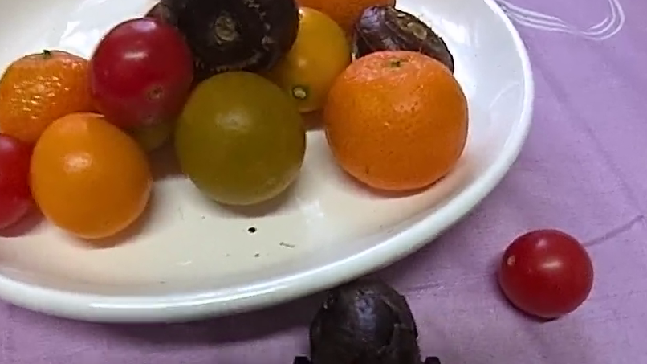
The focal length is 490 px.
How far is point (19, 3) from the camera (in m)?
0.18
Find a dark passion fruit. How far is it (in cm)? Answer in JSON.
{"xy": [231, 3], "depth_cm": 12.1}
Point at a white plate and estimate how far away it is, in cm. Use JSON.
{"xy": [200, 257], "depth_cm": 13.8}
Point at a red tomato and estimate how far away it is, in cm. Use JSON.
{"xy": [543, 276], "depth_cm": 14.0}
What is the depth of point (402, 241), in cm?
11.6
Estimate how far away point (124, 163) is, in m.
0.12
